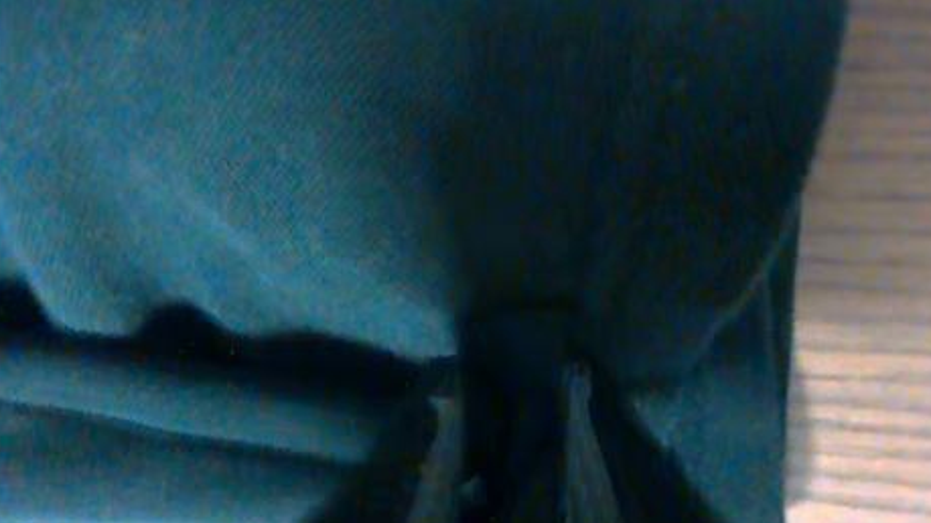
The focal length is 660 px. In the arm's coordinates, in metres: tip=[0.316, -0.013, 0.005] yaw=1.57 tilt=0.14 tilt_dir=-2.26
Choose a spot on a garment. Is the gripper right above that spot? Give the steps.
Garment: at (345, 130)
Going straight down, the gripper lands at: (511, 406)
Offset right in the picture ≈ -0.021 m
Offset up in the picture ≈ 0.041 m
Picture right, in the arm's axes = (cos(yaw), sin(yaw)) = (cos(1.57), sin(1.57)) = (0.001, 1.000)
Picture up, in the arm's axes = (-sin(yaw), cos(yaw)) = (-1.000, 0.001)
Move = offset right × picture right + offset up × picture up = -0.021 × (0.001, 1.000) + 0.041 × (-1.000, 0.001) = (-0.041, -0.021) m
Goal = tip + move = (0.316, -0.013) + (-0.041, -0.021) = (0.275, -0.034) m
Distance to move = √((-0.041)² + (-0.021)²) = 0.046 m
Lined up (within 0.02 m)? 0.046 ≥ 0.02, so no
